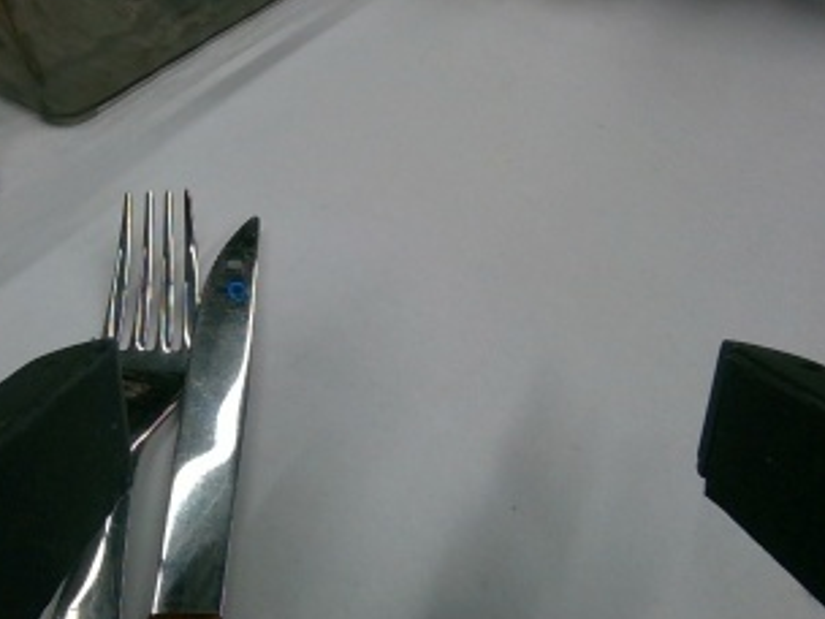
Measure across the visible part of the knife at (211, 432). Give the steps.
Actual span ~ 1.4 cm
Opposite edges: (178, 429), (240, 435)
Span in pixels = sqrt((240 - 178)**2 + (435 - 429)**2) = 62 px
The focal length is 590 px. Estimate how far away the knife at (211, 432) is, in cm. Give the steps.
Depth = focal length * actual span / span in pixels = 590 * 1.4 / 62 = 13.3 cm
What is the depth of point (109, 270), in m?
0.164
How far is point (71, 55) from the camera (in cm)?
18.6
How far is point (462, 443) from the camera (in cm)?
14.2
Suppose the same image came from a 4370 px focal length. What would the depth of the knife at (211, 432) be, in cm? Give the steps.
Depth = focal length * actual span / span in pixels = 4370 * 1.4 / 62 = 98.7 cm
